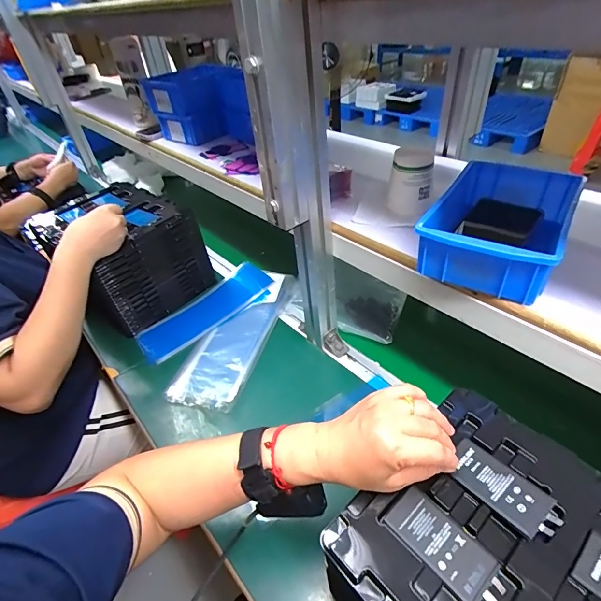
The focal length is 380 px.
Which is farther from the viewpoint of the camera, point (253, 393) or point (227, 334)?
point (227, 334)

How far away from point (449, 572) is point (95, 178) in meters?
1.477

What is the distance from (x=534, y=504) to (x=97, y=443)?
0.730 m

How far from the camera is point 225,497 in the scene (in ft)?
1.192

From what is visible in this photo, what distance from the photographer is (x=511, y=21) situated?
28.6cm

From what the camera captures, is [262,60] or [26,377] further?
[26,377]

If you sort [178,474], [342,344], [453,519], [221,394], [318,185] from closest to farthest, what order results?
[453,519] < [178,474] < [318,185] < [221,394] < [342,344]

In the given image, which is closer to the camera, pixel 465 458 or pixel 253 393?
pixel 465 458

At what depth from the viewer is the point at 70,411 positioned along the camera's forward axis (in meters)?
0.733

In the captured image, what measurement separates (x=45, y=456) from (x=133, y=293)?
34.6 centimetres

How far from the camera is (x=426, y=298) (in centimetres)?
47.0

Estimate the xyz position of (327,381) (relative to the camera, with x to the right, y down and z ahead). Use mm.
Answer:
(45, 137, 635)

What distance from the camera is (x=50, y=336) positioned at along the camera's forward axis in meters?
0.556

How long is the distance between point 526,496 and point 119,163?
4.797 ft

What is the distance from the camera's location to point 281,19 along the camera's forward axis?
1.165ft

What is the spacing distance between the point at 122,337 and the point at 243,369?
258 mm

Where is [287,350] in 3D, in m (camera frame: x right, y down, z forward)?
(-0.023, 0.087, 0.668)

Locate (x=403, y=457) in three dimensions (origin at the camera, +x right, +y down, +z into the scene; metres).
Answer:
(0.083, 0.126, 0.305)

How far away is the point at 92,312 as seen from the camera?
666 mm

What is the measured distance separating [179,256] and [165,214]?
80mm

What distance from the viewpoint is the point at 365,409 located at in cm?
34.1

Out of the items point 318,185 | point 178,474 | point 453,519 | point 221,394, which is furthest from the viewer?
point 221,394

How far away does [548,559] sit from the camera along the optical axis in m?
0.298
